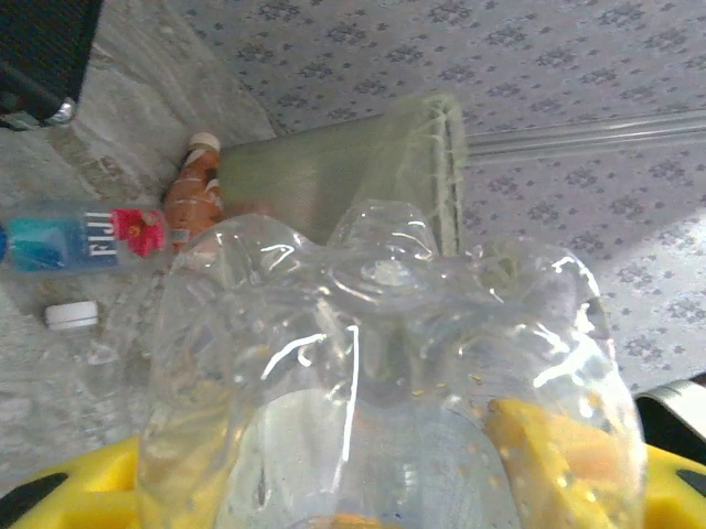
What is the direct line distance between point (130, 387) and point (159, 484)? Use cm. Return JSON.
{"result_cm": 39.3}
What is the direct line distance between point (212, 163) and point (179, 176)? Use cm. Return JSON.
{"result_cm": 3.8}
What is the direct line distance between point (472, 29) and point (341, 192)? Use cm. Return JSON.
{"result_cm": 28.3}
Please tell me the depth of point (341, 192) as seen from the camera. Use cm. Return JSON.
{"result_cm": 44.8}
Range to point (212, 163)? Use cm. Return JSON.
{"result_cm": 47.2}
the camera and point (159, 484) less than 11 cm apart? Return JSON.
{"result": true}
